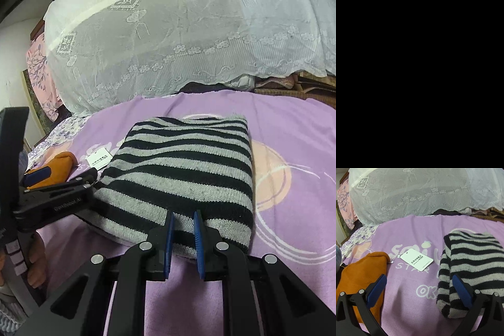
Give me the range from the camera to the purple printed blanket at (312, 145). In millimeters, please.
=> 187 mm
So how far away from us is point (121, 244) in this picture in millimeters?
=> 146 mm
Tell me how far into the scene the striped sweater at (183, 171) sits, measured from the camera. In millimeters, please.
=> 158 mm
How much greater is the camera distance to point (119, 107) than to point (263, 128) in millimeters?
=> 331 mm
